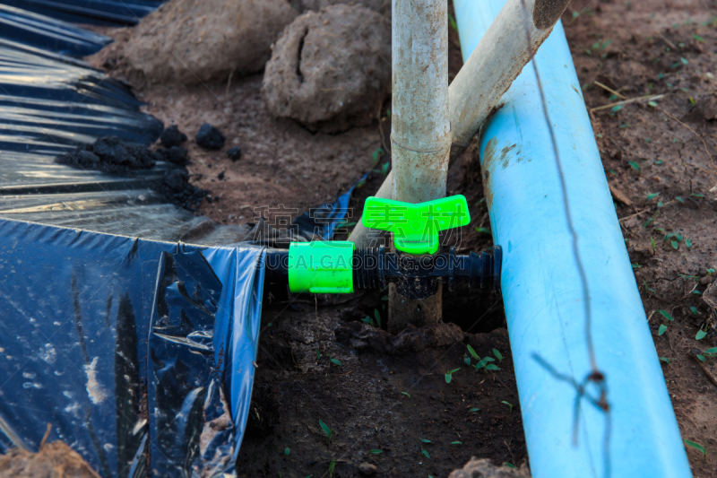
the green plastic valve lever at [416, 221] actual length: 4.8 cm.
